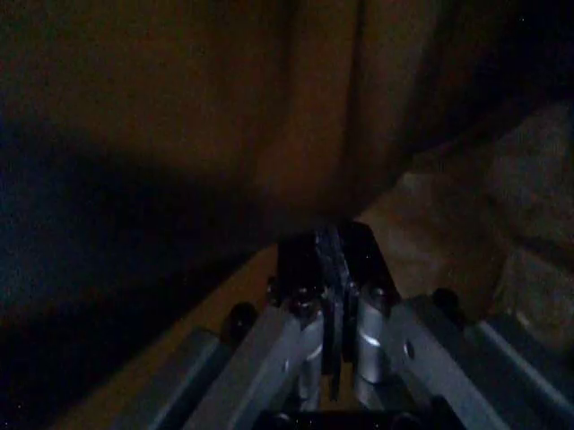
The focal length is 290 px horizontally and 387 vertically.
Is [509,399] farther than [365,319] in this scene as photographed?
No

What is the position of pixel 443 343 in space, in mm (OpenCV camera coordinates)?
(38, 22, 67)

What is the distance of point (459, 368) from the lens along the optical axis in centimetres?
6.2

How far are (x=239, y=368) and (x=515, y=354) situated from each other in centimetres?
6.7

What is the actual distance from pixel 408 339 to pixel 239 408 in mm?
46

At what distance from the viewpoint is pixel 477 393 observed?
0.058 metres

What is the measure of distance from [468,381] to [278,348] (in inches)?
1.65

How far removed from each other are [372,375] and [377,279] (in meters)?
0.024

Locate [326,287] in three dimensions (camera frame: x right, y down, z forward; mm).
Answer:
(15, 18, 99)

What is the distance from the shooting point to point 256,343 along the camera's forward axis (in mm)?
72

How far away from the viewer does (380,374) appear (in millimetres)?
94

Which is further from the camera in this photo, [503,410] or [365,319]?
[365,319]

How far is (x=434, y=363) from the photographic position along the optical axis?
0.225 ft

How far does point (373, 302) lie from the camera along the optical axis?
0.089m

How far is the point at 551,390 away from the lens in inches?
2.50

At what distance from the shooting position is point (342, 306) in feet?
0.320

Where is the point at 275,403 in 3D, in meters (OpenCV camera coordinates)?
(-0.002, 0.036, 0.074)

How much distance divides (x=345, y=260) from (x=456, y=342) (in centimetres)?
4.4

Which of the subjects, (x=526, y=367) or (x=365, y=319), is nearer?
(x=526, y=367)

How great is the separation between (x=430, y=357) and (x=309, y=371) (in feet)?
0.120

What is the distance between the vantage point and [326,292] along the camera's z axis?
0.097 metres
